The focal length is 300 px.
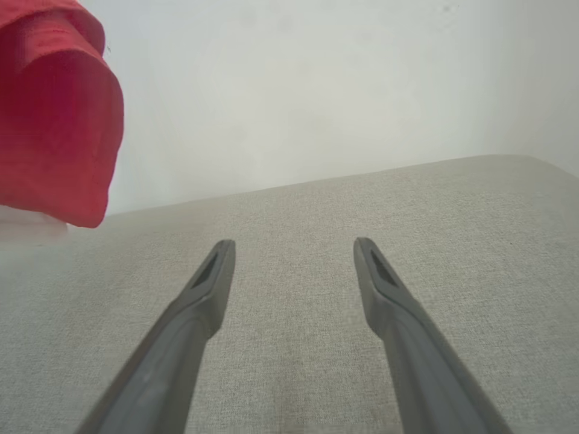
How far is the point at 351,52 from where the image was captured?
1.700ft

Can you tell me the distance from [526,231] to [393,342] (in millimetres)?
278

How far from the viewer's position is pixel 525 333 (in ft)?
0.600

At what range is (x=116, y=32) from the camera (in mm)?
526

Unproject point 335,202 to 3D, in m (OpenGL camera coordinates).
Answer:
(0.059, 0.019, -0.377)

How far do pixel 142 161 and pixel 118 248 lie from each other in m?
0.312

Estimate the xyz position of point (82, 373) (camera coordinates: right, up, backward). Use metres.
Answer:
(-0.161, -0.122, -0.225)

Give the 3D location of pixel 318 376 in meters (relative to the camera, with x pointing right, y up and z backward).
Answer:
(0.019, -0.106, -0.188)

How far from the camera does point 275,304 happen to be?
0.803ft

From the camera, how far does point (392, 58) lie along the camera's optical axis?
518 millimetres

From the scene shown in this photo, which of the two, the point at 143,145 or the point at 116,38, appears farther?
the point at 143,145

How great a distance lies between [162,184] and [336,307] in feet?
1.792

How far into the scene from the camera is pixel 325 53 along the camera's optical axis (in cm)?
52.2

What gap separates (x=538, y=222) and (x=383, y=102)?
1.176 ft

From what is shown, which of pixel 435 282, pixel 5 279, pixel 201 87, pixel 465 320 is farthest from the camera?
pixel 201 87

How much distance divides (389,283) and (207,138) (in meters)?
0.578

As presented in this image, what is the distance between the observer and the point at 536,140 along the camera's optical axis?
556mm

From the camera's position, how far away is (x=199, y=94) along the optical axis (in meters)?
0.569

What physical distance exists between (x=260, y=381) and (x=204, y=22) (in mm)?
549

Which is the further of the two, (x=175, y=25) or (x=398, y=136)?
(x=398, y=136)

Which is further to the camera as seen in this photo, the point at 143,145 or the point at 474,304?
the point at 143,145

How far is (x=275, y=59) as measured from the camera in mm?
533

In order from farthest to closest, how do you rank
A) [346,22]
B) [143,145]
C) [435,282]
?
[143,145], [346,22], [435,282]
